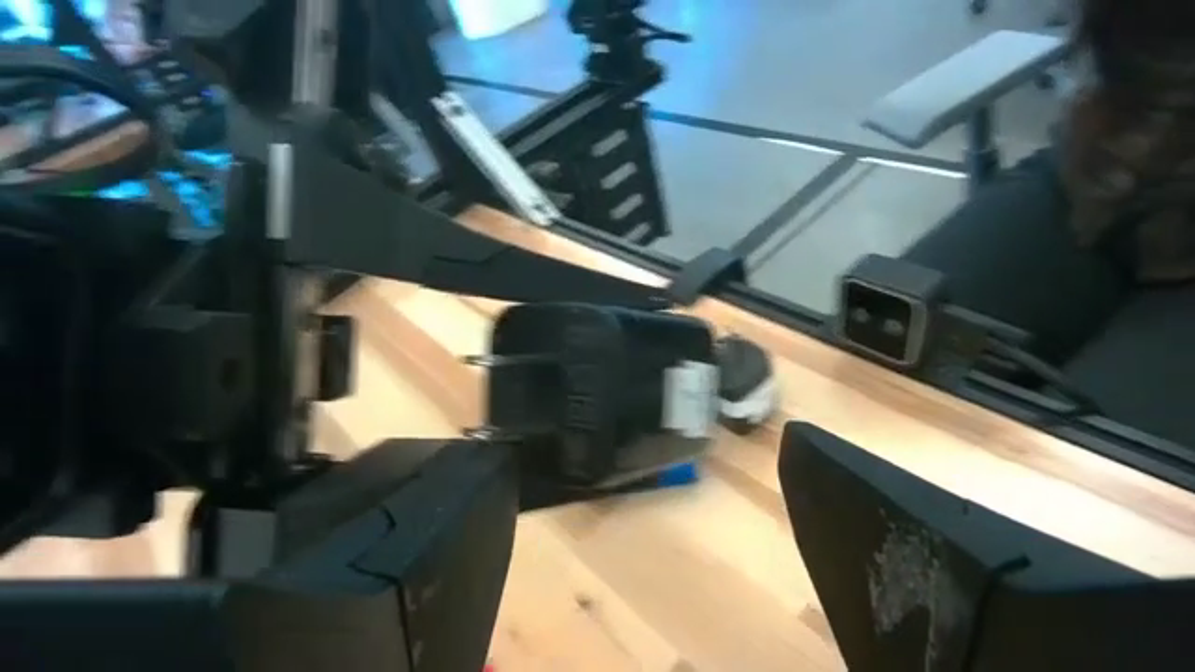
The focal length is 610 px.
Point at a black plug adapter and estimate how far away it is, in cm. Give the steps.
Location: (604, 372)
Edge pixels: (594, 307), (594, 488)
Size in the image = 488 - 307 = 181 px
True size ≈ 3.6 cm
Depth = focal length · true size / size in the image = 610 · 3.6 / 181 = 12.1 cm
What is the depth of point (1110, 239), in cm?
58.8
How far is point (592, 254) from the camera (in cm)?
48.9
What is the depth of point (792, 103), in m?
2.412
